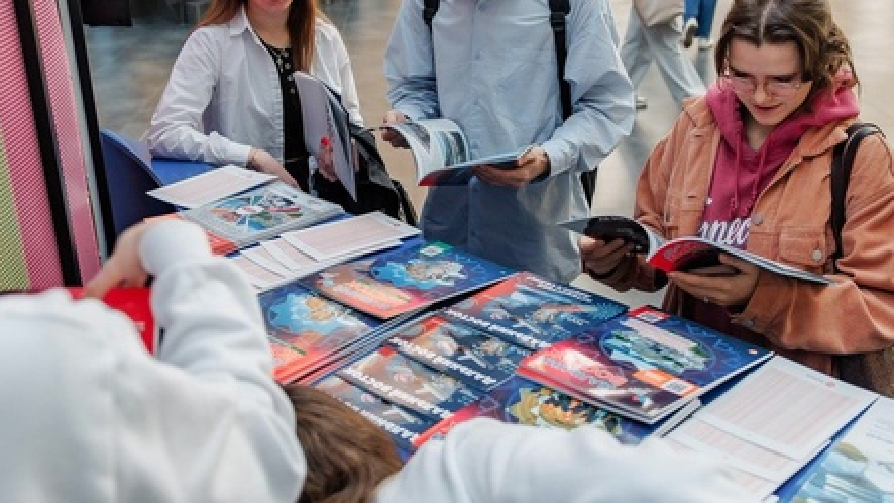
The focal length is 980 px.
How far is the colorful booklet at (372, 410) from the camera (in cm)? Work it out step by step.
Endpoints: (313, 382), (417, 440)
Physical size ≈ 18.4 cm
Size in pixels = √((417 − 313)² + (440 − 382)²) = 119 px
Distance = focal length × physical size / size in pixels = 980 × 18.4 / 119 = 151.5 cm
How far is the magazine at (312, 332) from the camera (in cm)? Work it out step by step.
Endpoints: (276, 377), (376, 322)
Physical size ≈ 20.7 cm
Size in pixels = √((376 − 276)² + (377 − 322)²) = 114 px
Distance = focal length × physical size / size in pixels = 980 × 20.7 / 114 = 177.9 cm
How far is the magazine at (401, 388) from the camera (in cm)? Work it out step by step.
Endpoints: (340, 371), (479, 398)
Physical size ≈ 23.2 cm
Size in pixels = √((479 − 340)² + (398 − 371)²) = 142 px
Distance = focal length × physical size / size in pixels = 980 × 23.2 / 142 = 160.1 cm
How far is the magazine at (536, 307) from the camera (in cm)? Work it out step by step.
Endpoints: (444, 313), (626, 308)
Physical size ≈ 34.7 cm
Size in pixels = √((626 − 444)² + (313 − 308)²) = 182 px
Distance = focal length × physical size / size in pixels = 980 × 34.7 / 182 = 186.8 cm
